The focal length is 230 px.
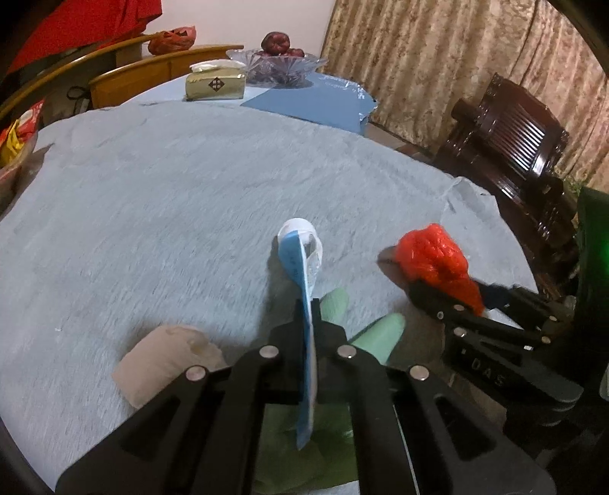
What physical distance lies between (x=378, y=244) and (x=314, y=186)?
8.6cm

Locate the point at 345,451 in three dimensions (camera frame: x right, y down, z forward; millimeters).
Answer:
(19, 102, 85)

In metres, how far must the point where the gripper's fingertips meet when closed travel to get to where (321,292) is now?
0.027

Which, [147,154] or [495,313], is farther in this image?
[147,154]

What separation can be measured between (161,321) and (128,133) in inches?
12.47

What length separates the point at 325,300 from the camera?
14.7 cm

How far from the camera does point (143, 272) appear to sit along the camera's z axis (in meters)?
0.137

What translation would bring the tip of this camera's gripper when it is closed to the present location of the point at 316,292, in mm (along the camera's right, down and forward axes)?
(6, -7, 24)

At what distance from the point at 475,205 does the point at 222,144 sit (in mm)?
345

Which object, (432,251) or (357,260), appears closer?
(432,251)

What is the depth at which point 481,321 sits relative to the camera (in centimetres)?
9.8

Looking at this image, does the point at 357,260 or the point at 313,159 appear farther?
the point at 313,159

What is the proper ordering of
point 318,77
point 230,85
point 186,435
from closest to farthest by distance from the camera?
point 186,435, point 230,85, point 318,77

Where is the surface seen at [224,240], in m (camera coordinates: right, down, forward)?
(-0.061, -0.008, 0.167)

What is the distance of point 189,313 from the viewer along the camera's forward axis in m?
0.129

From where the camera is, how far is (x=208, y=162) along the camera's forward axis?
224mm

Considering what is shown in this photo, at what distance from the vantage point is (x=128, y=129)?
25.6 cm

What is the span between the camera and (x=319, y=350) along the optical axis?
85 mm

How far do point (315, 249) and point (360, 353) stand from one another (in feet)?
0.253

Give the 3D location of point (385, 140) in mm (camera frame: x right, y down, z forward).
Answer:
(632, -883, 1657)

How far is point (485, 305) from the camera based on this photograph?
0.142 meters

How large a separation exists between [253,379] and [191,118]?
35.9 cm

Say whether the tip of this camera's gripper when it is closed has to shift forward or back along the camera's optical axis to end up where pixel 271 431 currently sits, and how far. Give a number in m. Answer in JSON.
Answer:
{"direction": "back", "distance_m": 0.038}

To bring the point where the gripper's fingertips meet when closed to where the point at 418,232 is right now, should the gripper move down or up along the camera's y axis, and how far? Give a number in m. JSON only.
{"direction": "up", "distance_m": 0.047}

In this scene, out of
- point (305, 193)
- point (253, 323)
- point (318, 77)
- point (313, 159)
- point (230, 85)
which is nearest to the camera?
point (253, 323)

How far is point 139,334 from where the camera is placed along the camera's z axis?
112mm

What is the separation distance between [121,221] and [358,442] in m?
0.223
